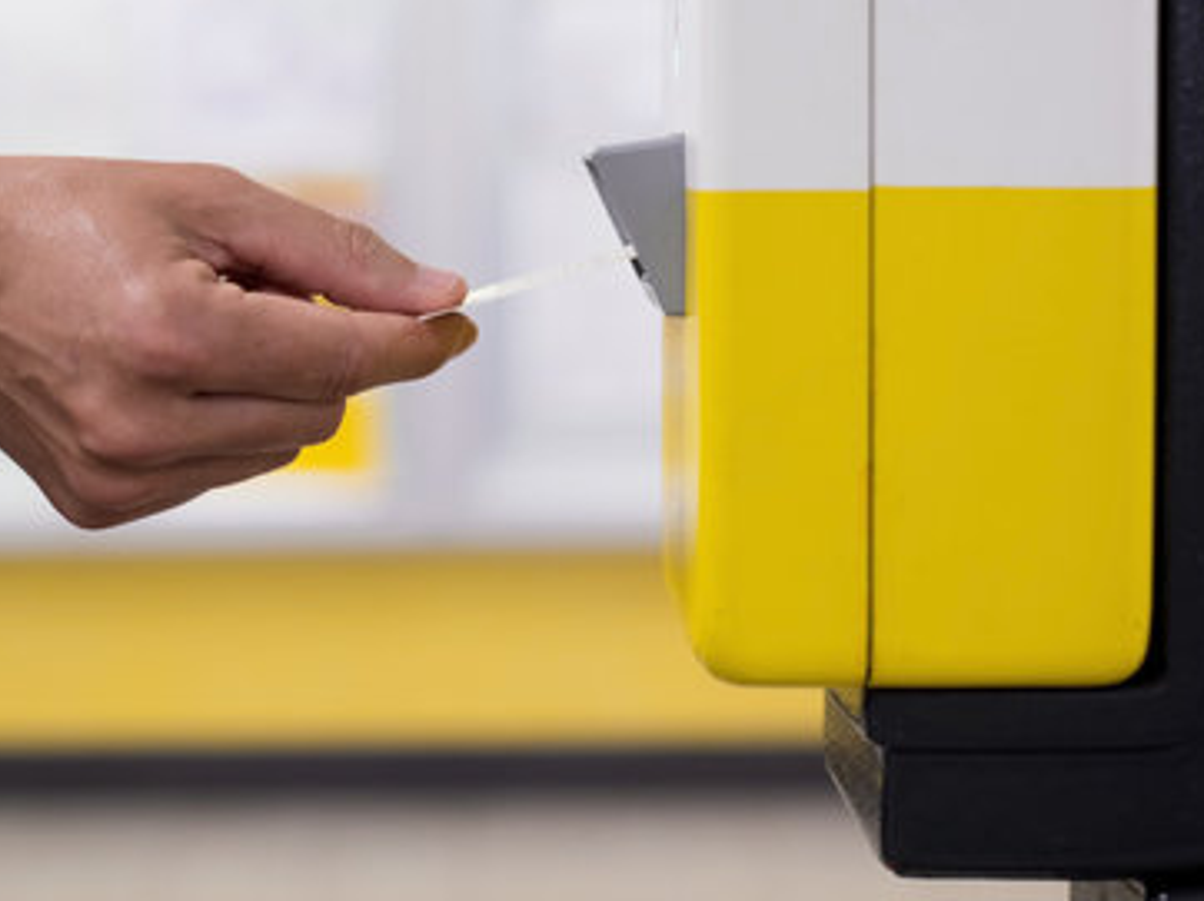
(1) What's the spatial distance between the white ticket located at x=540, y=280 and the spot at pixel x=849, y=134? (in m)
Solution: Close to 0.12 meters.
(2) From the spot at pixel x=919, y=683, how far is the spot at pixel x=909, y=367? (in m)
Solution: Straight line: 0.09 meters.
(3) Estimate the distance between the camera and the white ticket located at x=540, y=280. (in m)
Solution: I'd say 0.86 meters.
(4) What's the depth to the spot at pixel x=849, y=134? (in m)
Solution: Somewhere near 0.78 meters.
